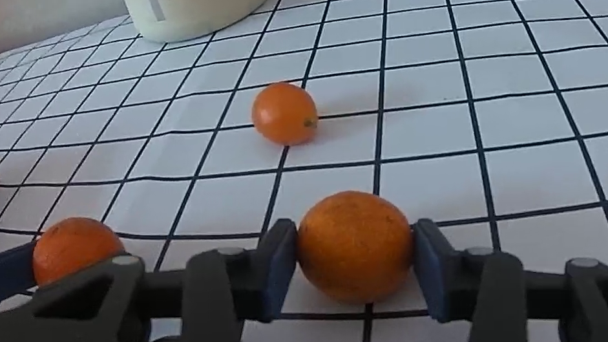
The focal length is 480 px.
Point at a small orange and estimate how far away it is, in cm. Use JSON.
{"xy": [354, 242], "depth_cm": 12.8}
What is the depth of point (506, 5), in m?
0.33
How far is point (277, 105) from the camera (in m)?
0.23
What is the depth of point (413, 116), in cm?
24.3
